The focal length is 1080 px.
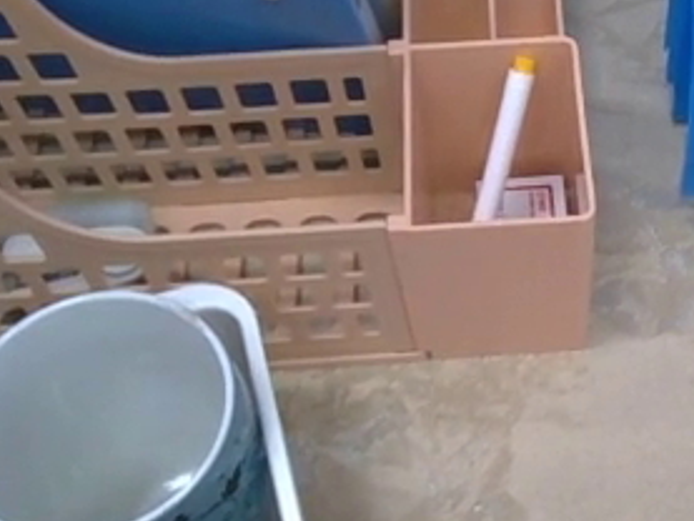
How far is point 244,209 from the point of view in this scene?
0.486 meters

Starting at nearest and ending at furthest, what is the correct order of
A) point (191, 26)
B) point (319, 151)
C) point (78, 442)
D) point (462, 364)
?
point (78, 442), point (191, 26), point (462, 364), point (319, 151)

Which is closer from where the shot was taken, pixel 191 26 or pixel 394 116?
pixel 191 26

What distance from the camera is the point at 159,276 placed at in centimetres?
39.0

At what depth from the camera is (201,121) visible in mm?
449

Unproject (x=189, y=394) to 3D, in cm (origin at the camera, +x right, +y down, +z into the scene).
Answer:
(-4.8, 4.3, 35.4)

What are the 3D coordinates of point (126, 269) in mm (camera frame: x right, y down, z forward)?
(-71, 4, 388)

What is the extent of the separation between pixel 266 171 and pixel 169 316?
5.80 inches

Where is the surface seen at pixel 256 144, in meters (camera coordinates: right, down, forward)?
(-0.033, -0.046, 0.460)

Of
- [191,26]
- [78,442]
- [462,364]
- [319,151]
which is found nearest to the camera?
[78,442]

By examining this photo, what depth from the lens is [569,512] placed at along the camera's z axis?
38.9 centimetres

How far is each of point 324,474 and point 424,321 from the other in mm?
70

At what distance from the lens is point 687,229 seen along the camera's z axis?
45.1 cm

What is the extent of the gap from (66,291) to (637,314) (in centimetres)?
21.6

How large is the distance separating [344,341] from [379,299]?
34 mm

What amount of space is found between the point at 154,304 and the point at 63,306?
27 mm

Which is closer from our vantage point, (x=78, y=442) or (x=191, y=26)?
(x=78, y=442)

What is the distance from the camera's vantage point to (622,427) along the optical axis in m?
0.404

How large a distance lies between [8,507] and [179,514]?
5.0cm

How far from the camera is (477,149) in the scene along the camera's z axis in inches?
17.10

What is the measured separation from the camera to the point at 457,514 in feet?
1.300

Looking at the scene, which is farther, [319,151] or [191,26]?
[319,151]

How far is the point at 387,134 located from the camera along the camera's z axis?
1.468 feet
